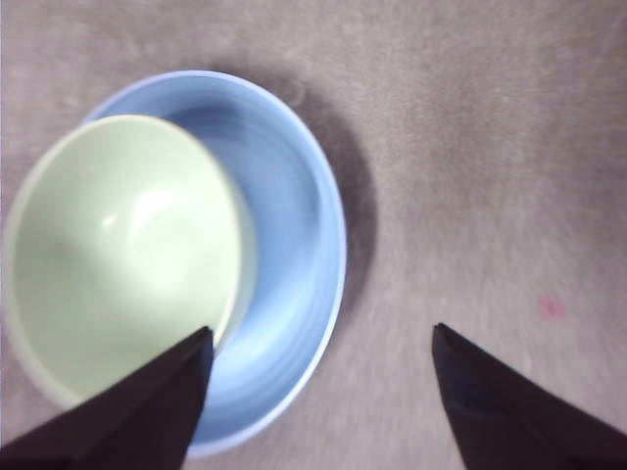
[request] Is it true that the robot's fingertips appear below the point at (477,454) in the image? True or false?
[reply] False.
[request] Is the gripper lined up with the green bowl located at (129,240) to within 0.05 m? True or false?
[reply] False.
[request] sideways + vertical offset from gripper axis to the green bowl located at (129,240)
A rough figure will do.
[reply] The alignment correction needed for the green bowl located at (129,240) in the end effector's frame is 0.12 m to the left and 0.03 m down.
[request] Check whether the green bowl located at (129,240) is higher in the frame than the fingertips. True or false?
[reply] True.
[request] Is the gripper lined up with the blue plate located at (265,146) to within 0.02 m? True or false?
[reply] False.
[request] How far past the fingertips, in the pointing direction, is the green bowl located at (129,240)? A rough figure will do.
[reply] 0.16 m more.
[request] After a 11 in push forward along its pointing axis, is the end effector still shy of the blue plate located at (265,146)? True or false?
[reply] False.
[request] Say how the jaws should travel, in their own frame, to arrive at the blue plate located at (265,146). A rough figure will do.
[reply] Go 0.03 m to the left, 0.03 m up and 0.15 m forward.
